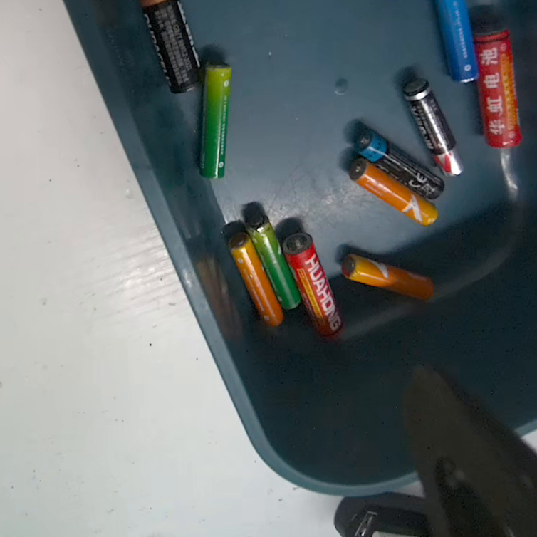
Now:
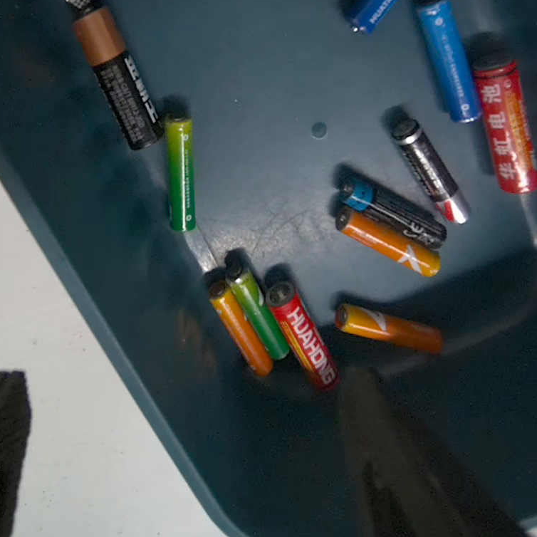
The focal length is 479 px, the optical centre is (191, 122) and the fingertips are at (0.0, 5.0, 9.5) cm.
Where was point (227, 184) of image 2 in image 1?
[255, 134]
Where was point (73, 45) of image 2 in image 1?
out of view
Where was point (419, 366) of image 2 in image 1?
[410, 312]
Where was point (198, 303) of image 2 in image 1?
[220, 252]
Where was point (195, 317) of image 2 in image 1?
[220, 266]
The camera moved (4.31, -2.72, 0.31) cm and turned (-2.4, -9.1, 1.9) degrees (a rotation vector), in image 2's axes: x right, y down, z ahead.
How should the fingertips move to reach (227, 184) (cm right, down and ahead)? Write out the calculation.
Match in image 1: (255, 134)
Lens distortion: small
With the camera's turn undone = (255, 134) rotated by (2.4, 9.1, -1.9) degrees = (335, 110)
Parallax in x = 335 - 227 = 108 px
Pixels from centre = 335 - 191 = 144 px
Depth = (focal length × move right - pixels from centre × move ahead) / parallax = (479 × 4.31 - 144 × 0.31) / 108 = (2064.49 - 44.64) / 108 = 2019.85 / 108 = 18.7 cm
Right of the camera = (x - centre x) × depth / focal length = (227 - 191) × 18.7 / 479 = 1.4 cm
Down from the camera = (y - centre y) × depth / focal length = (184 - 122) × 18.7 / 479 = 2.4 cm
Offset = (right, down, depth) - fingertips = (1.4, 2.4, 18.7) - (0.0, 5.0, 9.5) = (1.4, -2.6, 9.2) cm
Would the fingertips close on that exact spot? no
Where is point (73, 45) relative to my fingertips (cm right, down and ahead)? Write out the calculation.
Match in image 1: out of view, so can't triangulate
Depth by eye ≈ 16.6 cm
Right of the camera ≈ -4.1 cm
Down from the camera ≈ -2.5 cm
Offset = (right, down, depth) - fingertips = (-4.1, -2.5, 16.6) - (0.0, 5.0, 9.5) = (-4.1, -7.5, 7.1) cm
Would the fingertips close on that exact spot? no
